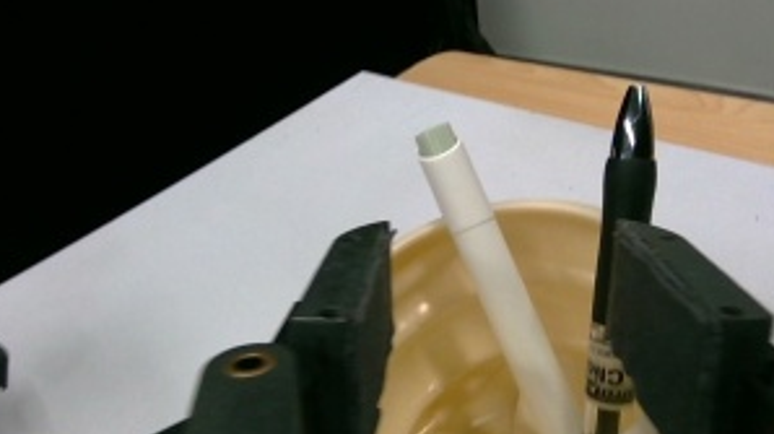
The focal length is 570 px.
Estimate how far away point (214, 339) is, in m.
0.293
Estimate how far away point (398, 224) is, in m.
0.332
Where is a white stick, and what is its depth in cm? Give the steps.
Position in the image: (445, 159)
Endpoints: (483, 303), (523, 285)
Size in pixels = √((523 − 483)² + (303 − 285)²) = 44 px
Actual size ≈ 1.1 cm
Distance from the camera = focal length × actual size ÷ size in pixels = 570 × 1.1 ÷ 44 = 14.2 cm
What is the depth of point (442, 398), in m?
0.177
